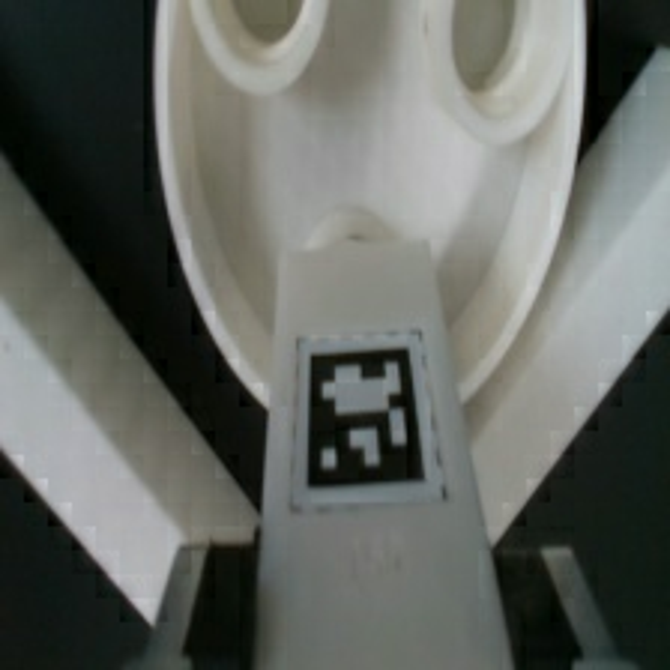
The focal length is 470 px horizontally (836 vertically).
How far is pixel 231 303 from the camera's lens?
13.8cm

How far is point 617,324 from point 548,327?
1.7cm

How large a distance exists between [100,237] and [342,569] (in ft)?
0.355

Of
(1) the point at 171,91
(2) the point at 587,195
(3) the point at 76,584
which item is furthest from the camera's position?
(3) the point at 76,584

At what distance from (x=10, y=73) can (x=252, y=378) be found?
0.266 ft

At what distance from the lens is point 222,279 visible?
0.450ft

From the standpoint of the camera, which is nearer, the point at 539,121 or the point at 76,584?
the point at 539,121

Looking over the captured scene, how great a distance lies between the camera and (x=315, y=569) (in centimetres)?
6.9

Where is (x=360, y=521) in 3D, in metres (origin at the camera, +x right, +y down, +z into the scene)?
(0.003, 0.017, 0.072)

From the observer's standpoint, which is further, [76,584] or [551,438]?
[76,584]

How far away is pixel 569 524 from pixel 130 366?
0.516 ft

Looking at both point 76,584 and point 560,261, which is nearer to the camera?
point 560,261

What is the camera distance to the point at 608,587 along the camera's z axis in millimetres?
186

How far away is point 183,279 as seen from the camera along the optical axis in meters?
0.147

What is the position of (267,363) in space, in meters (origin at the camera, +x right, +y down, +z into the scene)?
(-0.021, 0.006, 0.141)

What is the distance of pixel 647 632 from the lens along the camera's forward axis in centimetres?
19.3

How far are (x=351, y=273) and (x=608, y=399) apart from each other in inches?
4.58

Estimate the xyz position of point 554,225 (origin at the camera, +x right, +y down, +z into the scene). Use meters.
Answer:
(0.058, -0.016, 0.128)

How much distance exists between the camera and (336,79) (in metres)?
0.134

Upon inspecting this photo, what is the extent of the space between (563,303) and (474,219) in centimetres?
2.9

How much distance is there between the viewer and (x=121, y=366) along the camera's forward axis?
0.139 metres

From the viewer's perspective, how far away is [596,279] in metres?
0.123

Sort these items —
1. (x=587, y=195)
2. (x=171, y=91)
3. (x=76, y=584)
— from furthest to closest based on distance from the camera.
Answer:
1. (x=76, y=584)
2. (x=587, y=195)
3. (x=171, y=91)
